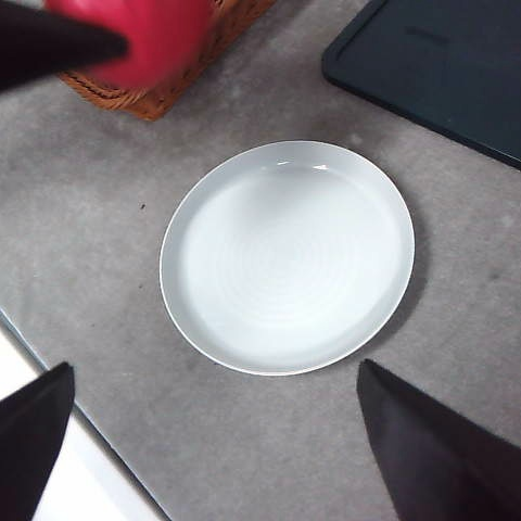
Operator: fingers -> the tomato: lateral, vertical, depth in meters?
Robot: 0.034 m to the left, 0.086 m up, 0.149 m forward
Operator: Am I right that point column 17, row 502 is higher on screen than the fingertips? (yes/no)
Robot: No
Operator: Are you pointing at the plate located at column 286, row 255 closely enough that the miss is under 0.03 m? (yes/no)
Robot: No
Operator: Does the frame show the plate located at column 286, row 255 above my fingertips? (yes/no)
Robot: Yes
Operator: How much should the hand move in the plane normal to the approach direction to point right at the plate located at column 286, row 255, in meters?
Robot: 0.052 m to the right, 0.058 m down
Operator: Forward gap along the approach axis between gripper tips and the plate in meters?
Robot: Roughly 0.237 m
